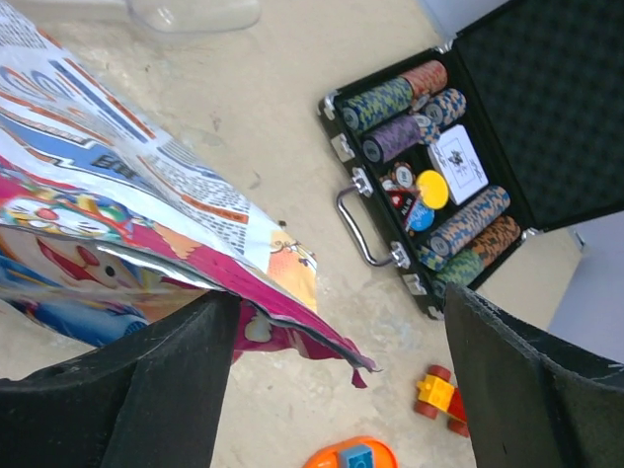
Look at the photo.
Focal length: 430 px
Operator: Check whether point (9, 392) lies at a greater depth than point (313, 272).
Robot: No.
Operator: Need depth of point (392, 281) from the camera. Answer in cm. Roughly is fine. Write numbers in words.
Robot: Fifty-two centimetres.
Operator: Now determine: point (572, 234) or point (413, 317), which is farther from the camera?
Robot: Point (572, 234).
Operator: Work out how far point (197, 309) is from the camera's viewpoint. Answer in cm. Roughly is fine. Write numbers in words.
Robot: Twelve centimetres.
